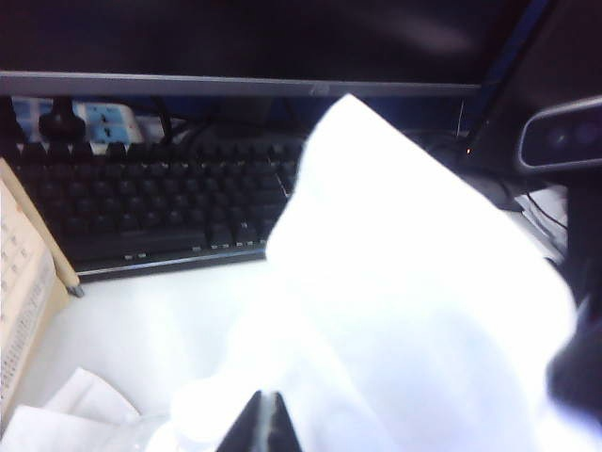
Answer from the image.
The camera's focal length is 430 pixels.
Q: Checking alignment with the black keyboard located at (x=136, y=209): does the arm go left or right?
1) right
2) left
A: 2) left
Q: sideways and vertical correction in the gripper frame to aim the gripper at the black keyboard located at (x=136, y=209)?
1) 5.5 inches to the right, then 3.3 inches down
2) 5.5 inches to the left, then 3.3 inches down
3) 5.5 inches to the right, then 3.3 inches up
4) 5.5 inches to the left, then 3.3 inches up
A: 2) 5.5 inches to the left, then 3.3 inches down
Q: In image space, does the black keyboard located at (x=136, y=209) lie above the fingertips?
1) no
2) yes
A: 2) yes
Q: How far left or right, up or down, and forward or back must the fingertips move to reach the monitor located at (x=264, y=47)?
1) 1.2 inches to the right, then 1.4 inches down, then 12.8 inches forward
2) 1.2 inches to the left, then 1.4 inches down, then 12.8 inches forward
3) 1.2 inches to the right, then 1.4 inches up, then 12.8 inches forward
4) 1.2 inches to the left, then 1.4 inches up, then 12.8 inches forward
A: 4) 1.2 inches to the left, then 1.4 inches up, then 12.8 inches forward
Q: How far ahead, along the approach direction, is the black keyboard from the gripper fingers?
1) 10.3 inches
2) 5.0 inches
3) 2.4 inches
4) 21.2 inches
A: 1) 10.3 inches
